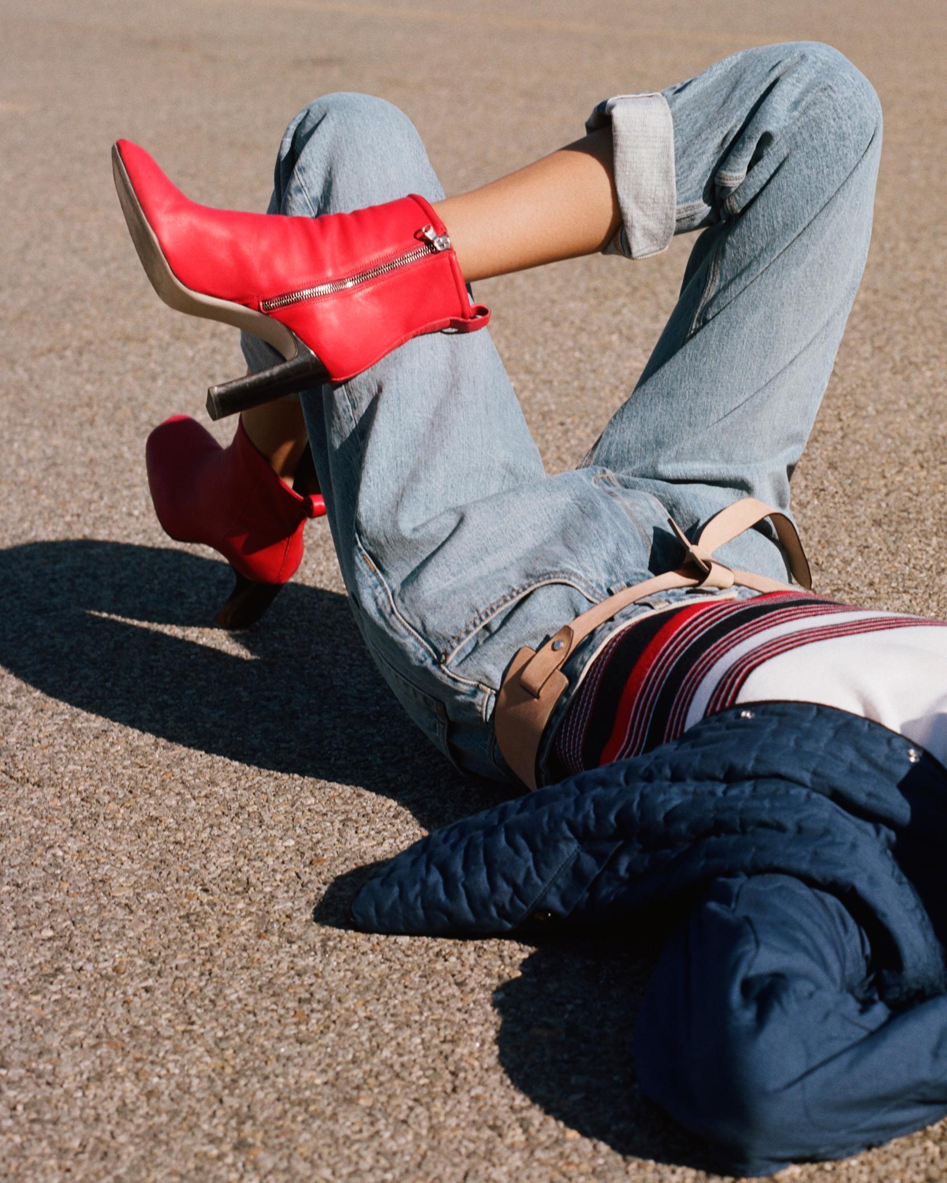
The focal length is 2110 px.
How far is the red leather ankle boot seen at 297,278 from where the picture was taken in metres? A rough figure will do. -> 1.4 m.
What's the depth of the tan leather belt in this frame in metres? A rough figure will do. -> 1.4 m.
How far away from the viewer does the rolled denim cuff sit in metres? A rough figure will do. -> 1.5 m.
Tell me the distance between the camera and the spot at pixel 851,874. I need it in metres. A rough figure will do. -> 1.2 m.
Could you work out the distance between the spot at pixel 816,755 and the red leather ankle boot seen at 297,278 in metres? A rough figure will do. -> 0.5 m.
Which of the spot at pixel 109,1000 and the light wash jeans is at the greater distance from the camera? -> The light wash jeans.
Let me know the depth of the spot at pixel 680,427. I need it in metres. A rough figure will do. -> 1.5 m.
